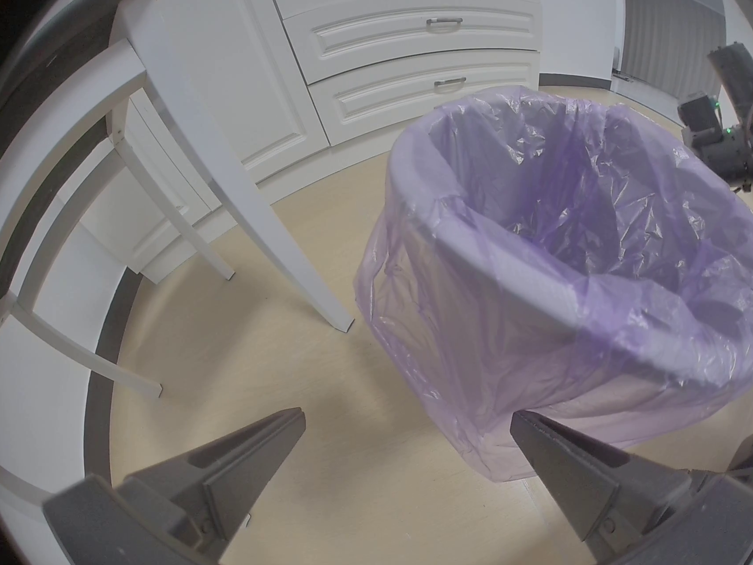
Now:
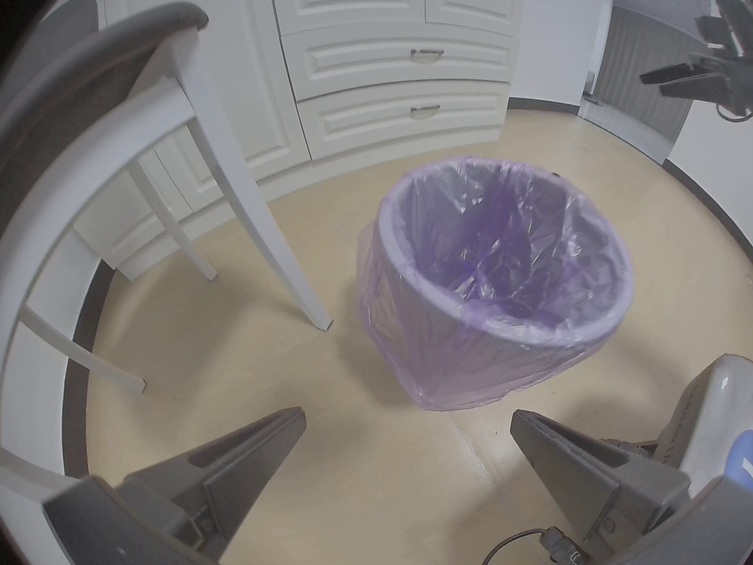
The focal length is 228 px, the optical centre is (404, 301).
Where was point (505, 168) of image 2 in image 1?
[571, 109]
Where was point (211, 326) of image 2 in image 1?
[226, 328]
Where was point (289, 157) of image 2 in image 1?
[307, 145]
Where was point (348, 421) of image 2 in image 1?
[371, 444]
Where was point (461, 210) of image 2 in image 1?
[518, 161]
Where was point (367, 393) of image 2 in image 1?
[394, 410]
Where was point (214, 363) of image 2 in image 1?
[226, 368]
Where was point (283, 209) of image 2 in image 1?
[304, 200]
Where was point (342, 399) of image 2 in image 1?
[364, 416]
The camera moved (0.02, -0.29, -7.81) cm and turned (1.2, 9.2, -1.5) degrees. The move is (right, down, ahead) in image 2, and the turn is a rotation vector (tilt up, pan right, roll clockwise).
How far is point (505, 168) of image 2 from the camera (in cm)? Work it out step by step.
Match in image 1: (571, 109)
Lens distortion: too large to triangulate
Depth by eye ~ 22.9 cm
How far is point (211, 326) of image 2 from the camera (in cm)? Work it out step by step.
Match in image 1: (226, 328)
Lens distortion: too large to triangulate
Depth by eye ~ 40.3 cm
